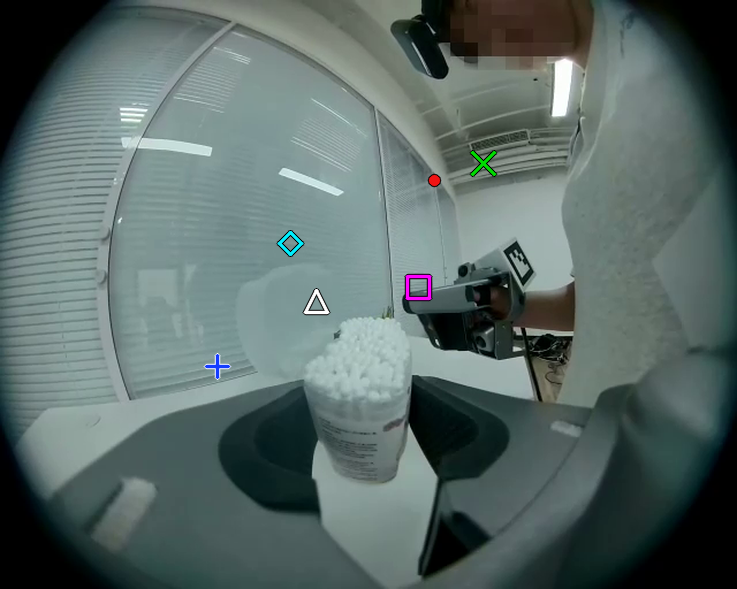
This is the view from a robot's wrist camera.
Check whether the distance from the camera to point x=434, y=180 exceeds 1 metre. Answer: Yes.
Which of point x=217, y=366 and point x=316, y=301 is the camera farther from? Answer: point x=316, y=301
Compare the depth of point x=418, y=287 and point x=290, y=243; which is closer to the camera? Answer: point x=290, y=243
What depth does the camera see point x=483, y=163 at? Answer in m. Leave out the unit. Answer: 1.96
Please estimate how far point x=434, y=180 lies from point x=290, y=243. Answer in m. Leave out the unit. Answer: 1.99
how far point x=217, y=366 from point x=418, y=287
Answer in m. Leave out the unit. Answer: 1.17
